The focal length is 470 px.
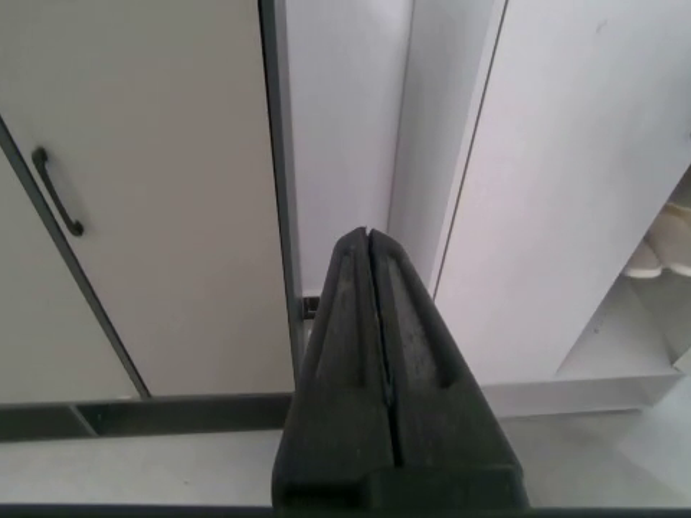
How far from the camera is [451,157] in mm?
456

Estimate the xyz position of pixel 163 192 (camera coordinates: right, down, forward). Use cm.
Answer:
(-17.5, -6.4, 44.4)

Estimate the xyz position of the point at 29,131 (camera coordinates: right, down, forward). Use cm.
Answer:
(-27.3, -11.0, 39.3)

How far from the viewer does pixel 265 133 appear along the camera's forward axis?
410mm

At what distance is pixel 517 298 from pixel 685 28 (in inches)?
13.06

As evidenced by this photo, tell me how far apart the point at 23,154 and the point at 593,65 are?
1.621 feet

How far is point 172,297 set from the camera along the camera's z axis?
552mm

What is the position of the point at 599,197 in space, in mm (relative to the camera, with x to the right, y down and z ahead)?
(262, -63, 491)

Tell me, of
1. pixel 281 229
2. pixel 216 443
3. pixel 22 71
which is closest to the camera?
pixel 22 71

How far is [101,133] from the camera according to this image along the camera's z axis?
1.304 ft

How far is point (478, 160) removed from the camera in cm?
44.3

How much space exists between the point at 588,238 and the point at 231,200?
0.395m

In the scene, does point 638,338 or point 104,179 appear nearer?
point 104,179

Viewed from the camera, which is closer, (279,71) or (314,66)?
(279,71)

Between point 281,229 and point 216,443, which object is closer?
point 281,229

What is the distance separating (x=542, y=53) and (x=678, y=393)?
0.837 metres

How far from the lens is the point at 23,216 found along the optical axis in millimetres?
455

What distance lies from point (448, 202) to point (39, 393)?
654 millimetres

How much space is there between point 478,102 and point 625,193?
20.7cm

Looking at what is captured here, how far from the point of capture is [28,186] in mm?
430

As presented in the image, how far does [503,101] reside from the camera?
1.318 ft

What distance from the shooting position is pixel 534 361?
72.4 cm

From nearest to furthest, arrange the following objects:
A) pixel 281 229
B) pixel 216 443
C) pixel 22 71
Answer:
pixel 22 71 → pixel 281 229 → pixel 216 443
